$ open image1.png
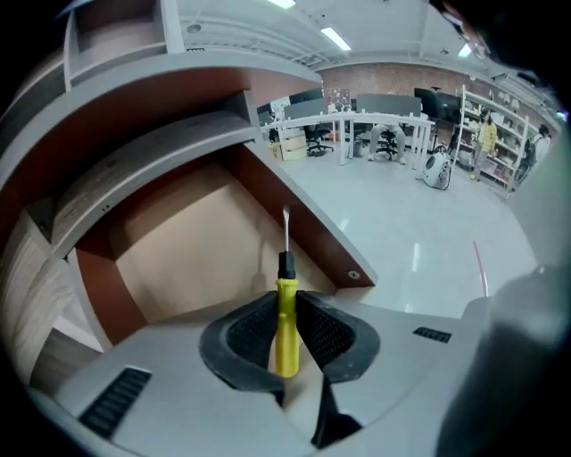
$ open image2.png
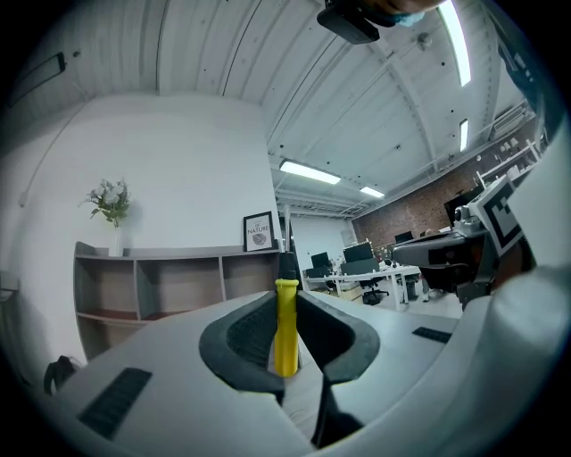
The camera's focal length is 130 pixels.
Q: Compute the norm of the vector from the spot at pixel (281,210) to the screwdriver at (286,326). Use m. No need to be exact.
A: 3.73 metres
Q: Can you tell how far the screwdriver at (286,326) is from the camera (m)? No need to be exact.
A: 0.09 metres
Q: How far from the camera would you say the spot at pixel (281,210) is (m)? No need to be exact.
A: 3.78 metres
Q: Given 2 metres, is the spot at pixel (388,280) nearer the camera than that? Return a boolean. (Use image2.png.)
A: False
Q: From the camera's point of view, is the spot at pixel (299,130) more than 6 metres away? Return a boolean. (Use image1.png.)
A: False
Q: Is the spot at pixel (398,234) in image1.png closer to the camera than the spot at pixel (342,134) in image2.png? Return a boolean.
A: True
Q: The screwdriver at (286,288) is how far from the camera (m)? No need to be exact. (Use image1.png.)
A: 0.10 metres
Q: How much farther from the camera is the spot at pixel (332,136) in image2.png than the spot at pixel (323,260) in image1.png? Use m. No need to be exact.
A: 1.77 metres
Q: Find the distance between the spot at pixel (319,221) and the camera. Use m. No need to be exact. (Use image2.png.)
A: 5.02 metres
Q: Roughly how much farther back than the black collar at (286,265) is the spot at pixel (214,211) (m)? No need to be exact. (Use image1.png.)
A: 0.02 metres
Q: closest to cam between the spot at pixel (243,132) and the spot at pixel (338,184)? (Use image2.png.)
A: The spot at pixel (243,132)
